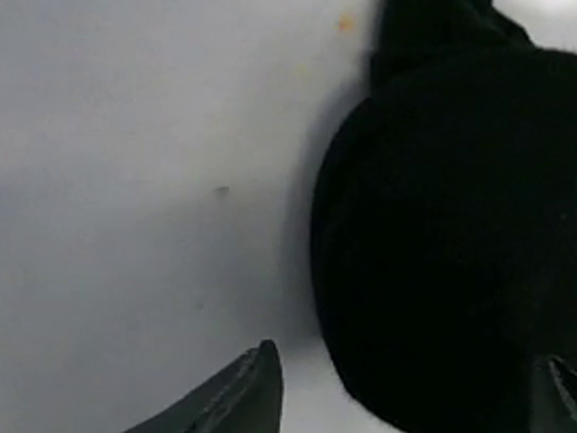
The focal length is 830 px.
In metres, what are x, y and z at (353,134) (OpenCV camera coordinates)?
(0.013, -0.016, 0.169)

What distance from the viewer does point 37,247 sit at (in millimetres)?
151

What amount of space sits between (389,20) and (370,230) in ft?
0.152

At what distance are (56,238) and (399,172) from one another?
62 mm

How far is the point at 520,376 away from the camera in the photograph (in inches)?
6.51

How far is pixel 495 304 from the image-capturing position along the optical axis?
162 mm

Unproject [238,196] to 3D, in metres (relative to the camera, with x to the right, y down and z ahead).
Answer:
(-0.009, -0.004, 0.170)

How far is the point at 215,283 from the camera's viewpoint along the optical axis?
171 millimetres

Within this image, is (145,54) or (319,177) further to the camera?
(319,177)

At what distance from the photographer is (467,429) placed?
0.167 meters

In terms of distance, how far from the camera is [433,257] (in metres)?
0.159

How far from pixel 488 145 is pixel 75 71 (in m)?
0.074

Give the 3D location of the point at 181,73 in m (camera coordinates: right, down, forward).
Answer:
(-0.019, -0.026, 0.159)

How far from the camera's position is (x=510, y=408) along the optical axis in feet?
0.543

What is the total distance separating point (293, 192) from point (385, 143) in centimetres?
2.6

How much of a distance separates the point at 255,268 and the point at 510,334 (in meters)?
0.054

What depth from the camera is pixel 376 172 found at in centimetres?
16.0

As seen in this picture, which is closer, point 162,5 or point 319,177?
point 162,5

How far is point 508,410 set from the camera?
16.6 cm

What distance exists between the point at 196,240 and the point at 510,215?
0.202 ft
